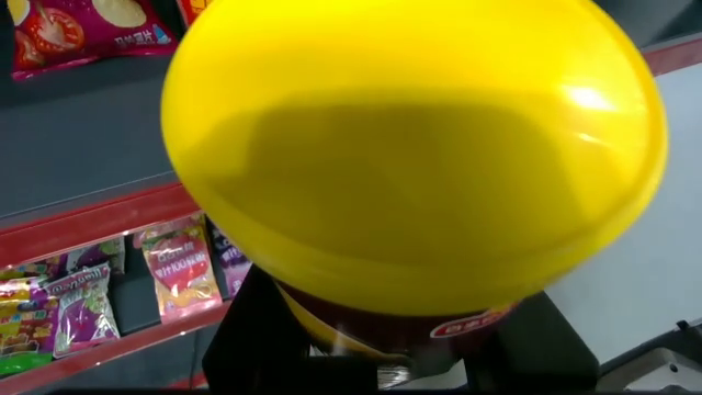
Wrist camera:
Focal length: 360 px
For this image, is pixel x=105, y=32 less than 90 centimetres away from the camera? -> Yes
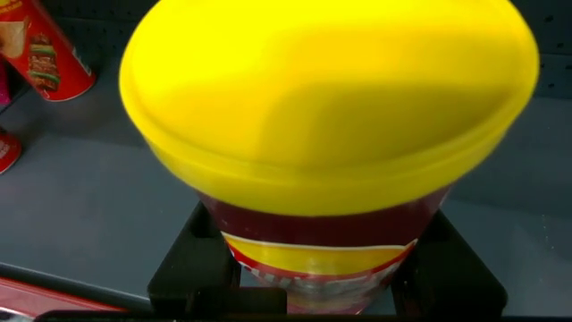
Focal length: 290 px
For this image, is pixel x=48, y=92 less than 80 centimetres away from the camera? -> Yes
